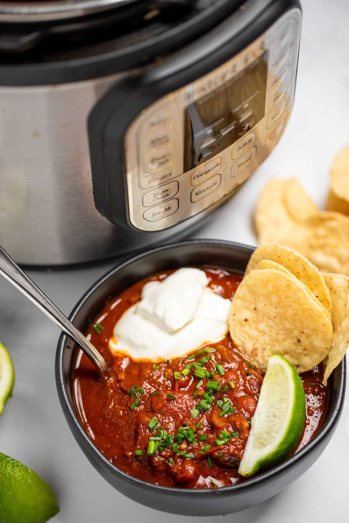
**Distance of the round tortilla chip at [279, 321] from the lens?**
52.8cm, roughly.

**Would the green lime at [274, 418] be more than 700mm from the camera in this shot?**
no

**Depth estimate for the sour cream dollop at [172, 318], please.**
I'd estimate 53.2cm.

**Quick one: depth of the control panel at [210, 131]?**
Roughly 48.5cm from the viewpoint.

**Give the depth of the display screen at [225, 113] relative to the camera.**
I'd say 48.3cm.

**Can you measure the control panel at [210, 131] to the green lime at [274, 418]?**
approx 16.2cm

